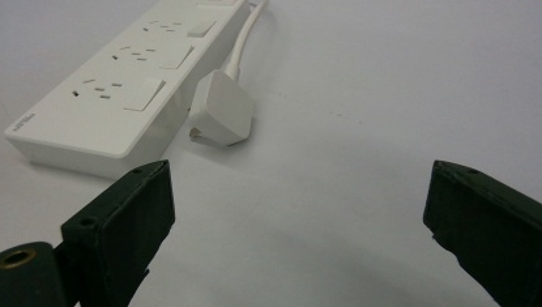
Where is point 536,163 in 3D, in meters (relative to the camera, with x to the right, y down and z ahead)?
(0.144, 0.006, 0.152)

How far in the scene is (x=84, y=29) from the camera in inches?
12.15

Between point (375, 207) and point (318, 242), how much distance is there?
3.5 centimetres

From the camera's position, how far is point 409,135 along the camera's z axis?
173mm

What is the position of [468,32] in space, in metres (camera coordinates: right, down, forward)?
(0.174, -0.107, 0.247)

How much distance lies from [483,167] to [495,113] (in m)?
0.051

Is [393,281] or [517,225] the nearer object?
[517,225]

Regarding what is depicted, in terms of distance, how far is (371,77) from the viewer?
0.214 meters

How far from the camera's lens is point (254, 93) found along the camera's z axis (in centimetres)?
21.2

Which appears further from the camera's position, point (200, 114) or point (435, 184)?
point (200, 114)

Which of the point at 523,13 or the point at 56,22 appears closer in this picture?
the point at 523,13

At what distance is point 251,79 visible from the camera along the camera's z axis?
0.733 ft

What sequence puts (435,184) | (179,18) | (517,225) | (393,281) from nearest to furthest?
(517,225) → (435,184) → (393,281) → (179,18)

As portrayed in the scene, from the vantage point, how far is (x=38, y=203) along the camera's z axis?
0.524 feet

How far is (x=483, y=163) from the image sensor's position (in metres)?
0.155

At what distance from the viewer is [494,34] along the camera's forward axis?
0.241 metres

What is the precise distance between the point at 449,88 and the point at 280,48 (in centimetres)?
13.8

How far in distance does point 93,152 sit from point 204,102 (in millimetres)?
65

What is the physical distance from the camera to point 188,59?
8.03 inches

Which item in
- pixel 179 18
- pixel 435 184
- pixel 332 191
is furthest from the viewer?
pixel 179 18

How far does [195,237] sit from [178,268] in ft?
0.052

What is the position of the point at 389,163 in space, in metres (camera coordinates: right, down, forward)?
(0.067, 0.006, 0.160)

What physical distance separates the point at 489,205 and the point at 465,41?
0.230m
